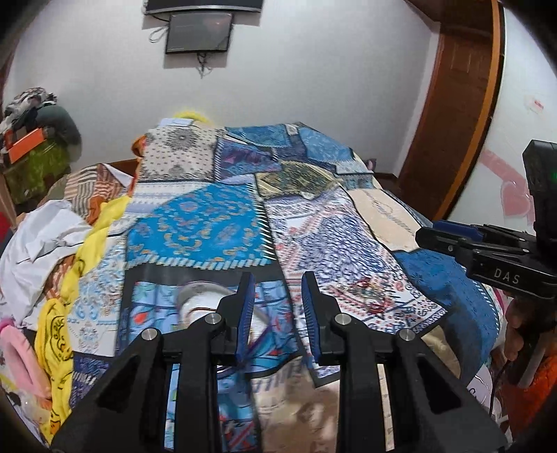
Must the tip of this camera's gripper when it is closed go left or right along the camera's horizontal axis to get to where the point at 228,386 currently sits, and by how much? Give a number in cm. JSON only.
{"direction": "left", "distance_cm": 4.7}

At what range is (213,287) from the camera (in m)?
0.218

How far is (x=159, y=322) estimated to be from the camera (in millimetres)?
196

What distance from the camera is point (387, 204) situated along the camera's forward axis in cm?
45.2

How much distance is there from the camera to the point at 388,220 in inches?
15.58

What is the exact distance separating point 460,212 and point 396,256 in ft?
3.845

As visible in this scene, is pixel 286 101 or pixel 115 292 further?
pixel 286 101

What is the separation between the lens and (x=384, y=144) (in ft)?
6.145

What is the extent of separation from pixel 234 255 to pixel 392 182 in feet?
7.728

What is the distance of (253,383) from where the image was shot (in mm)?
159

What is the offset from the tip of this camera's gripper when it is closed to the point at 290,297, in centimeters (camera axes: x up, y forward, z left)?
(-5.1, 11.4, -1.4)

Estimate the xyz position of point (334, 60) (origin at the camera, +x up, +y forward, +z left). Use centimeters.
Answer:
(122.3, 121.4, -41.3)

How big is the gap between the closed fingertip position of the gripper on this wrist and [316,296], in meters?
0.040

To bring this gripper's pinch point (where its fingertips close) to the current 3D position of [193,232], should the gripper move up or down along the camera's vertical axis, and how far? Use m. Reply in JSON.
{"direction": "up", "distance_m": 0.024}

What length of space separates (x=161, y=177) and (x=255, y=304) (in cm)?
45.6

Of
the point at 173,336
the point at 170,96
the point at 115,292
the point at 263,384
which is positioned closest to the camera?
the point at 173,336

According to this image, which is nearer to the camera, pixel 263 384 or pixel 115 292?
pixel 263 384

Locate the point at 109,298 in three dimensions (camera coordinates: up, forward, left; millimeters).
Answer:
(-100, 210, 232)

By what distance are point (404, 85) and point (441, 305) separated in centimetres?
214.7

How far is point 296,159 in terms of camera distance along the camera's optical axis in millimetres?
705

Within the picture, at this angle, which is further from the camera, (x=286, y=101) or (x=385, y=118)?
(x=385, y=118)

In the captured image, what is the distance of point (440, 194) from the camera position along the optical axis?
1.496m

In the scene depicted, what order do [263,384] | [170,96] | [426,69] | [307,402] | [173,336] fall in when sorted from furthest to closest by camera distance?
[426,69] → [170,96] → [263,384] → [307,402] → [173,336]

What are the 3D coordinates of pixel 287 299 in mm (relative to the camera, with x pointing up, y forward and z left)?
(-89, 244, -10)

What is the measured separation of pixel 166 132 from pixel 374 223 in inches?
23.90

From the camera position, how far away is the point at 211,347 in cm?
6.6

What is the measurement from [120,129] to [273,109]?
1.113 metres
